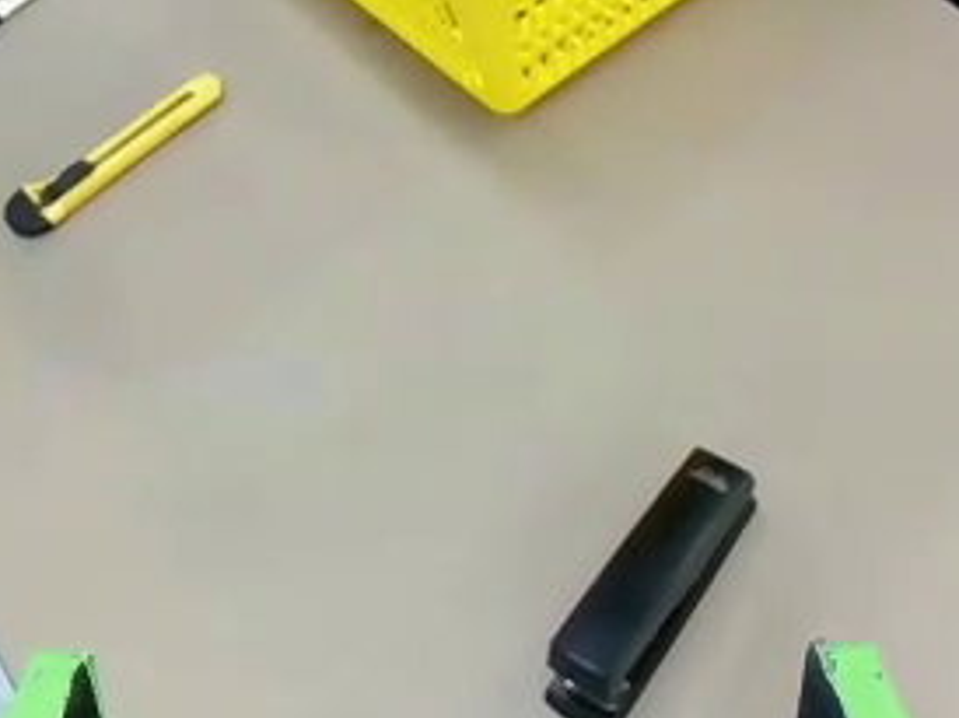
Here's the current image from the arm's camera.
If the black stapler slid sideways at a constant speed, which way, right or left, would get it out of the photo sooner? -> right
Would cropping away the right half of this picture keep the black stapler in view? -> no
